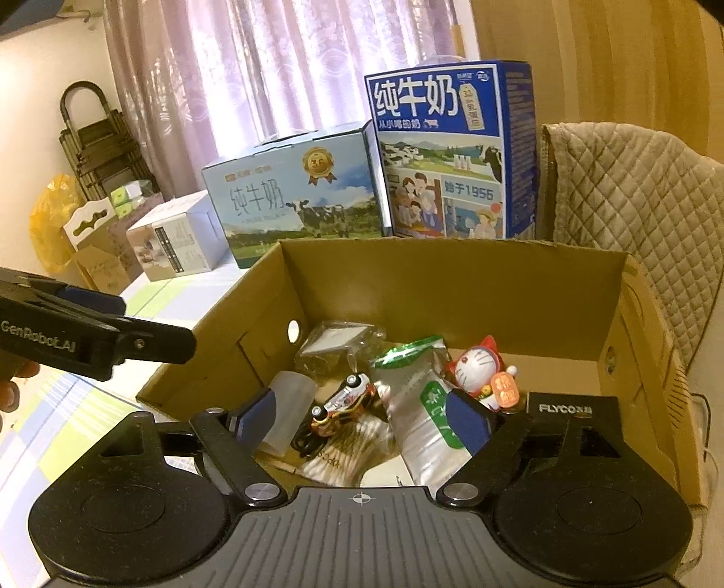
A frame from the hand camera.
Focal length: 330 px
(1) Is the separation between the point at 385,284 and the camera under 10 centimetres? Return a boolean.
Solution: False
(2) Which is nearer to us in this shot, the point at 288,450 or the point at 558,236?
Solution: The point at 288,450.
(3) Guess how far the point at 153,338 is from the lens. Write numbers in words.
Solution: Fourteen centimetres.
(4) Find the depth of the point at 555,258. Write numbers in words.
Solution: Twenty-four centimetres.
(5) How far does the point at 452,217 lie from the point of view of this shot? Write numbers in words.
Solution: Forty-five centimetres.
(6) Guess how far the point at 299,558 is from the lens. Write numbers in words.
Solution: Four centimetres.
